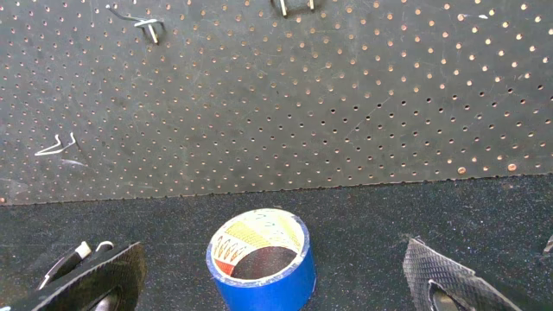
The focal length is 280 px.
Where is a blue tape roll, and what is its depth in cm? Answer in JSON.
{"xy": [279, 292], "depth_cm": 21.5}
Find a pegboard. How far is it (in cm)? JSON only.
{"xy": [348, 93], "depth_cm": 31.5}
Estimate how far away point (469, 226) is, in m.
0.279
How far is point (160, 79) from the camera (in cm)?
35.1
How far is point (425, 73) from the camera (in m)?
0.291
